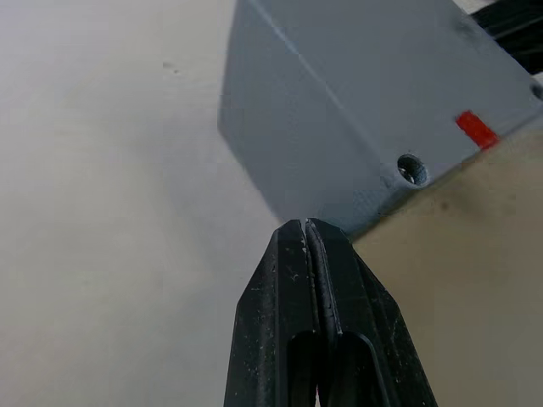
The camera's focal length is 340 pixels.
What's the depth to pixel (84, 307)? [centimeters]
~10 centimeters

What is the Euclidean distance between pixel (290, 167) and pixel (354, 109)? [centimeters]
~3 centimeters

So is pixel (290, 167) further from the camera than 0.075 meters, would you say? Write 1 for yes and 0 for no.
1

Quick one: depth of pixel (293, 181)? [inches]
~4 inches

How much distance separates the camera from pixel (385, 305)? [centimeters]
~7 centimeters

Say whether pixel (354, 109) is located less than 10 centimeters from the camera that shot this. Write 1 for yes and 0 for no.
1

